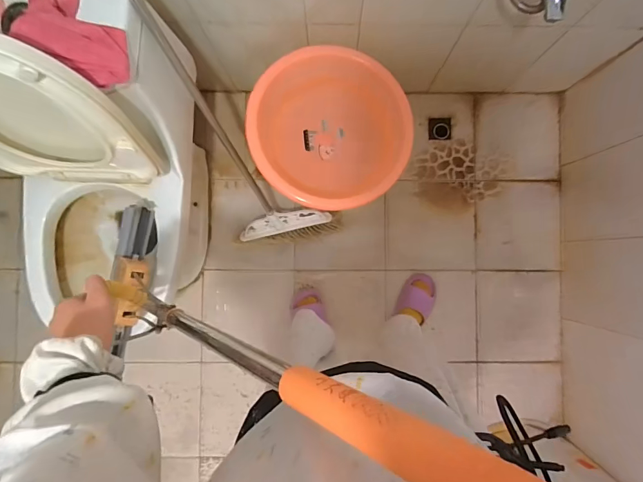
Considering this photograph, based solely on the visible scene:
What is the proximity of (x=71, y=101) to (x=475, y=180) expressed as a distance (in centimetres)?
105.3

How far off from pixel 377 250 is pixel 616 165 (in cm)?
69.4

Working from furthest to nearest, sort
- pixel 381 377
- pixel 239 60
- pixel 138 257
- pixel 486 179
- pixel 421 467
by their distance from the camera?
pixel 486 179, pixel 239 60, pixel 138 257, pixel 381 377, pixel 421 467

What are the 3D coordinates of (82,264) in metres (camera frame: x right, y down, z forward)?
(-0.605, 0.059, 1.025)

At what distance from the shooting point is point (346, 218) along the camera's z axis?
1222mm

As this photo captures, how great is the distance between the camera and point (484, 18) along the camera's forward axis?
854mm

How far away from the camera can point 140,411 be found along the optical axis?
0.336m

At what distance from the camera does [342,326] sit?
4.069 ft

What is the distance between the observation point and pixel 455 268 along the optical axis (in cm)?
121.4

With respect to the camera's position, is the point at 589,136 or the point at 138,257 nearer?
the point at 138,257

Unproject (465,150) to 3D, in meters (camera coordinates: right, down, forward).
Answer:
(0.456, -0.287, 1.242)

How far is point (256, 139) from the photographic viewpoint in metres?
0.828

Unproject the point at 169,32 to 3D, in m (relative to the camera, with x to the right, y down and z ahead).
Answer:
(-0.298, -0.410, 0.787)

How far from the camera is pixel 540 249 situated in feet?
4.010

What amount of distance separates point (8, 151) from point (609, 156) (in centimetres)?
142.8

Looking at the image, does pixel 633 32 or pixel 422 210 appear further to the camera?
pixel 422 210

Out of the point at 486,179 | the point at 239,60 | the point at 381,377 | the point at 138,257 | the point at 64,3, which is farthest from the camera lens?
the point at 486,179

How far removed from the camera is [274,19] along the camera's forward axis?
87.3cm

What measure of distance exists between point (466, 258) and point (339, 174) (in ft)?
1.788

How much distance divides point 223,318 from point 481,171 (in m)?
0.928

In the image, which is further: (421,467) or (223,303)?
(223,303)

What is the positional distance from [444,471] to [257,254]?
1074 millimetres

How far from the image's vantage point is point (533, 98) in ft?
4.084
